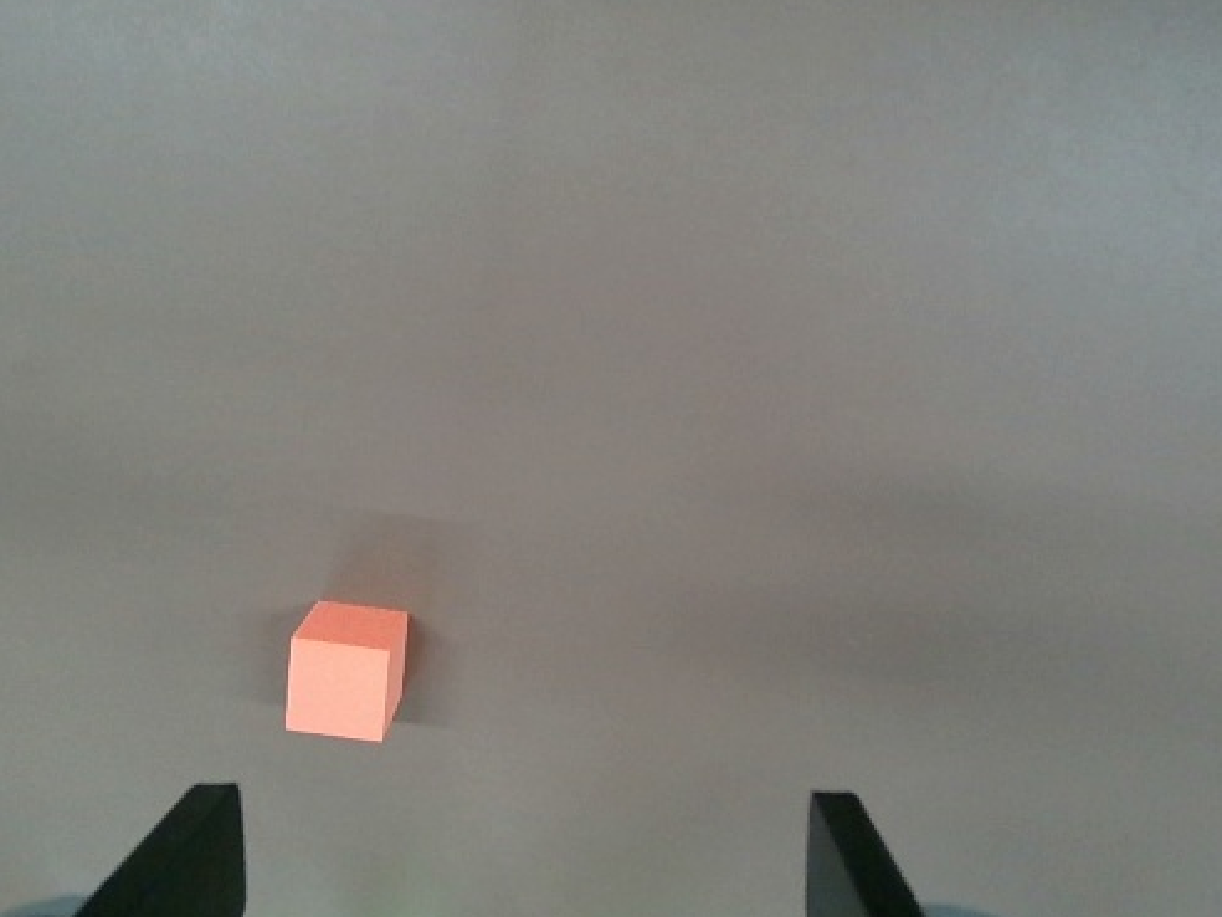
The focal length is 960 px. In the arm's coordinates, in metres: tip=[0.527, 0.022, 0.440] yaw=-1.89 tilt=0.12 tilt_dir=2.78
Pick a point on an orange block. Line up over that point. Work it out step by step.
Orange block: at (346, 654)
Going straight down, the gripper lands at: (575, 384)
Offset right in the image: about -0.138 m
Offset up in the image: about -0.152 m
Image right, in the arm's axes = (cos(yaw), sin(yaw)) = (cos(-1.89), sin(-1.89)) = (-0.314, -0.949)
Image up, in the arm's axes = (-sin(yaw), cos(yaw)) = (0.949, -0.314)
Move = offset right * image right + offset up * image up = -0.138 * (-0.314, -0.949) + (-0.152) * (0.949, -0.314) = (-0.101, 0.179) m
New position = tip + move = (0.527, 0.022) + (-0.101, 0.179) = (0.426, 0.201) m
Distance to move = sqrt((-0.101)^2 + 0.179^2) = 0.206 m
Lined up before the move (within 0.02 m)? 0.206 >= 0.02, so no
